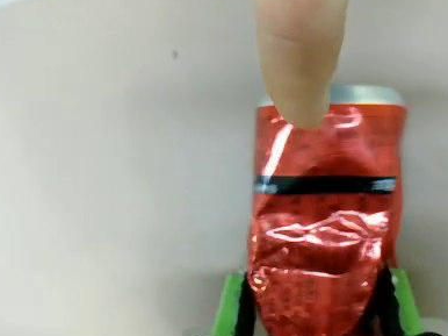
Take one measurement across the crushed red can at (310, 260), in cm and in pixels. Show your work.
Actual size: about 5.0 cm
Edge pixels: (248, 257), (393, 264)
Size in pixels = sqrt((393 - 248)^2 + (264 - 257)^2) = 145 px
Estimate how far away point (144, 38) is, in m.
0.18
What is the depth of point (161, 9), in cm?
17.4
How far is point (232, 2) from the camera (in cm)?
16.9
